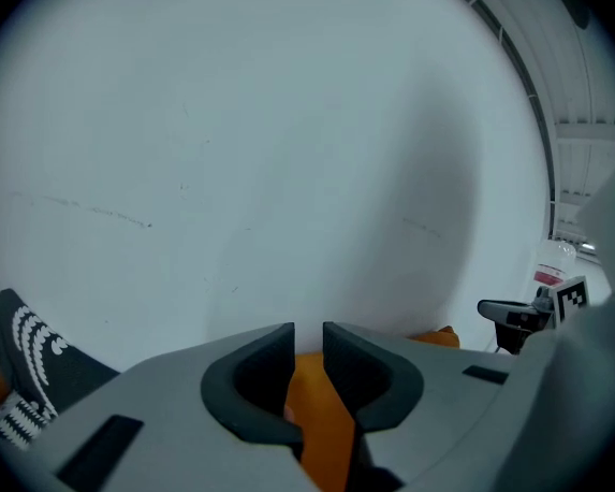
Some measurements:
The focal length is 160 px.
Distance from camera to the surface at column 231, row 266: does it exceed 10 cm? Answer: yep
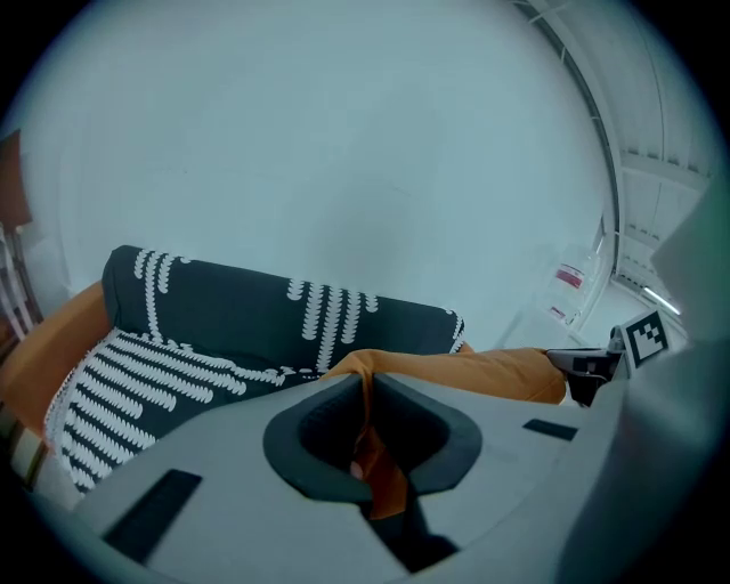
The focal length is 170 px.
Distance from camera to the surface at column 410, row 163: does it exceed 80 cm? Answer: nope
